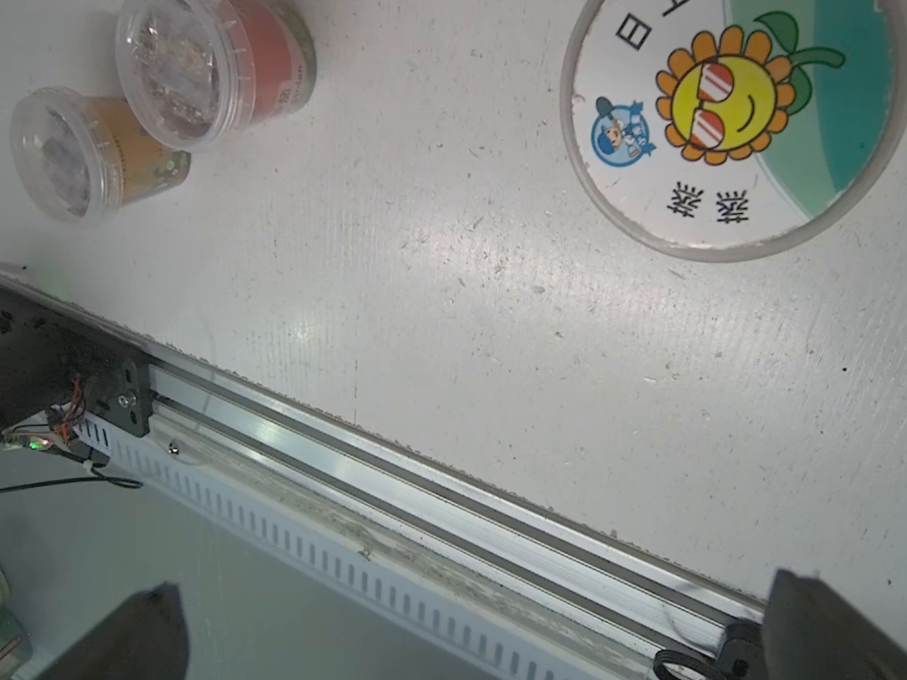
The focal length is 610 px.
Q: Determine how far the end effector tips are from the sunflower jar at pixel [739, 83]. Round it.
A: Around 5 inches
